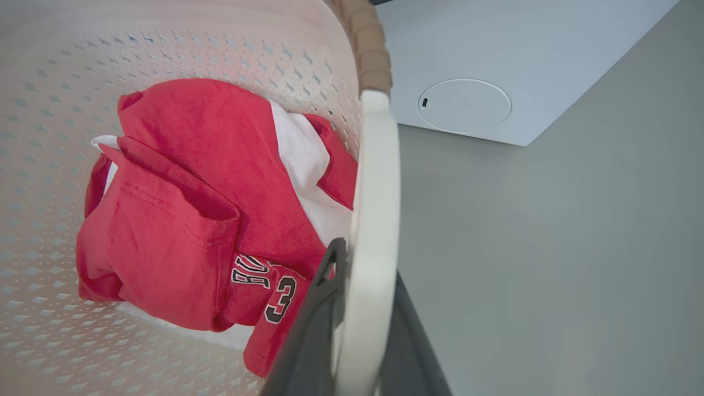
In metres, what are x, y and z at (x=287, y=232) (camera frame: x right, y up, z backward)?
(-0.036, -0.008, -0.151)

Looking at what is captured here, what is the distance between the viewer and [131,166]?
0.504ft

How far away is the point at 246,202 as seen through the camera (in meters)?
0.156

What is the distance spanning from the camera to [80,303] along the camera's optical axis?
0.193m

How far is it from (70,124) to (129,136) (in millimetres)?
75

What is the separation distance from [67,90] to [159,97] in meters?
0.084

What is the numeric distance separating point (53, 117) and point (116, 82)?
5.2 cm

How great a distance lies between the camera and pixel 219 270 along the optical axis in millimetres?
148

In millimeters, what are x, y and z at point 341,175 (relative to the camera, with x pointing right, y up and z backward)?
(-6, 26, -164)

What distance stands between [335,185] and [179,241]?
0.092 meters

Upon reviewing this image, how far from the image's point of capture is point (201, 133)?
0.531 ft

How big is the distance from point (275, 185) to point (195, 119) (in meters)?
0.067

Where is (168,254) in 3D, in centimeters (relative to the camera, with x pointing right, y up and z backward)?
(-10.2, -2.0, -14.9)

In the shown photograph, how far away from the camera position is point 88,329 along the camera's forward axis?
185 millimetres

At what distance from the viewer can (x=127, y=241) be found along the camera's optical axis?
15.3cm

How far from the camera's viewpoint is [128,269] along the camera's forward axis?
15.4cm

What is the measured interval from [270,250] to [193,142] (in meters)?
0.081

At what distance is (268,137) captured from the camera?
0.155m
